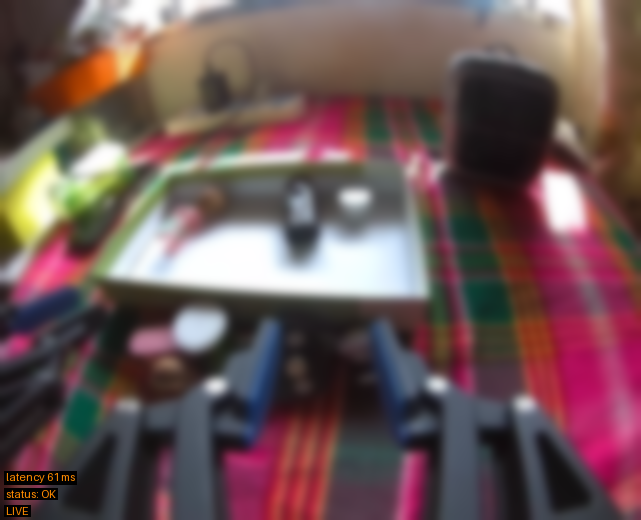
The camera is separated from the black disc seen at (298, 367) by six inches.
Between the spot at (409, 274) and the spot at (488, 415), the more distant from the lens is the spot at (409, 274).
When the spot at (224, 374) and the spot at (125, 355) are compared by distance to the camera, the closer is the spot at (224, 374).
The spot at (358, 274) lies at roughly eight inches from the camera.
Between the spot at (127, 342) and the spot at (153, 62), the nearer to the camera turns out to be the spot at (127, 342).
